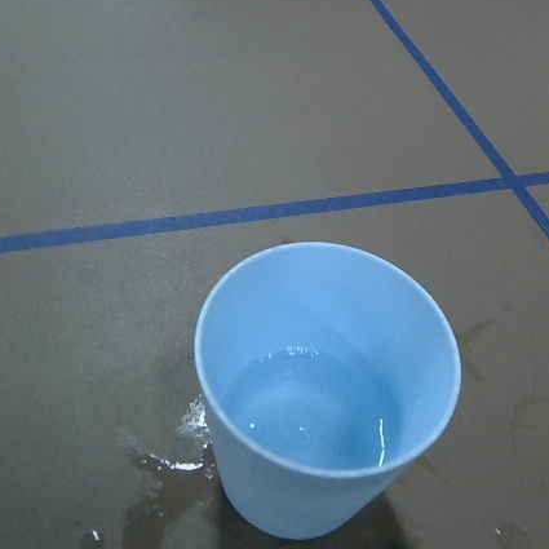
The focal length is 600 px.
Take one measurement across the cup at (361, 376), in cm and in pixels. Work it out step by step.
Physical span: about 7.3 cm
Opposite edges: (207, 411), (457, 356)
Apparent span = sqrt((457 - 207)^2 + (411 - 356)^2) = 256 px
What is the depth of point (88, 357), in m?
0.24
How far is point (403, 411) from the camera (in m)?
0.20
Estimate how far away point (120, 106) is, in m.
0.37
